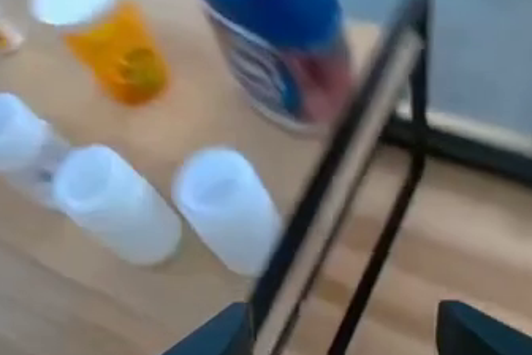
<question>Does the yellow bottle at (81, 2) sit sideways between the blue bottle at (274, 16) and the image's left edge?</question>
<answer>yes</answer>
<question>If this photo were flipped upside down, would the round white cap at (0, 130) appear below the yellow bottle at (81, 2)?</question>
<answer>no</answer>
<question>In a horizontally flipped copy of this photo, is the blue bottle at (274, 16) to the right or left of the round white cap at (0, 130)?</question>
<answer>left</answer>
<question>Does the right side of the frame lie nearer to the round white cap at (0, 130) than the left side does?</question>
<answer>no</answer>
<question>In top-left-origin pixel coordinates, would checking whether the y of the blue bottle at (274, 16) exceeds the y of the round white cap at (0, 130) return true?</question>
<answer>no</answer>
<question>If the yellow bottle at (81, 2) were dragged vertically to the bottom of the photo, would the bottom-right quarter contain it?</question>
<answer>no</answer>
